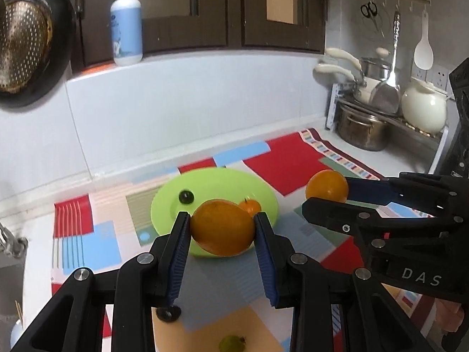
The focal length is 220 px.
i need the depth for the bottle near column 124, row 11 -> The distance between the lens and the bottle near column 124, row 11 is 11.3 inches.
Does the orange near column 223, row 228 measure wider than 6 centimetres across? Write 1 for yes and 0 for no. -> 0
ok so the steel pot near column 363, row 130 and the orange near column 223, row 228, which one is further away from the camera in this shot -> Of the steel pot near column 363, row 130 and the orange near column 223, row 228, the more remote from the camera is the steel pot.
